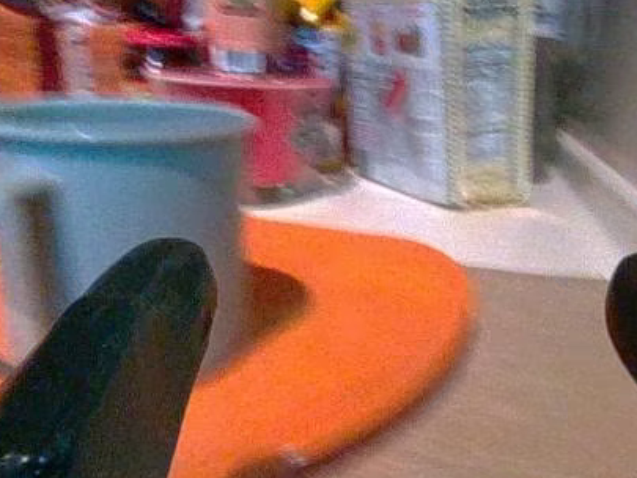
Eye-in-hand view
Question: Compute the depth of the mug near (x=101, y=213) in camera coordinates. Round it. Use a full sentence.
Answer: The mug near (x=101, y=213) is at a depth of 17 centimetres.

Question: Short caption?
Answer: Gripper reaching toward a mug

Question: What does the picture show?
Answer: A blurry close view of a pale blue mug on a round orange surface, with black gripper fingers in front and boxes and other items behind.

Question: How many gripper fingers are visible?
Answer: Two gripper fingers are visible.

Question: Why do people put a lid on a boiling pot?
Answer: A lid traps heat, so the water boils faster.

